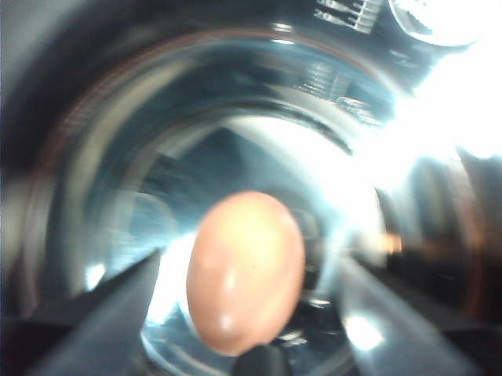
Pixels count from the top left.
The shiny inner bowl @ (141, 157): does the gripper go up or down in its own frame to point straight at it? Up
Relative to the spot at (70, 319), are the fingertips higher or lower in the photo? Higher
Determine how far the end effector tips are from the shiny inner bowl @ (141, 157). About 0.084 m
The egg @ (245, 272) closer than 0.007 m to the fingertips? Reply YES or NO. NO
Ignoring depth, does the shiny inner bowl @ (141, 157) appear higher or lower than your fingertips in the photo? Higher
